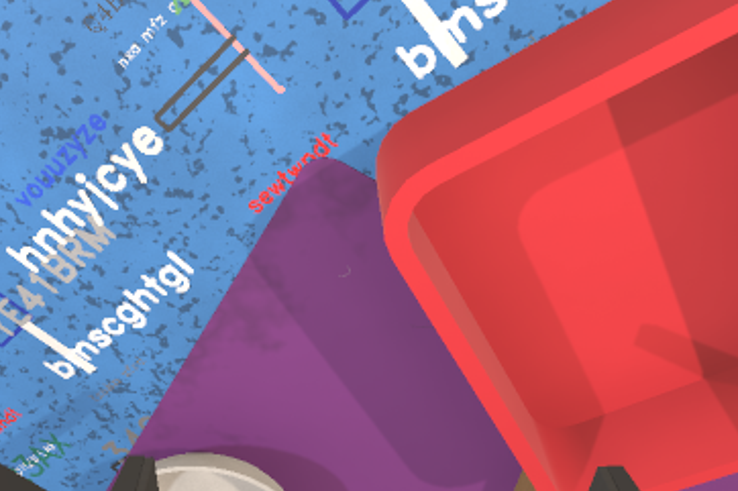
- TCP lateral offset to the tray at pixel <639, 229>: 11.3 cm to the right
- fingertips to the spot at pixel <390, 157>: 12.3 cm
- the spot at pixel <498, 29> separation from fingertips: 15.7 cm
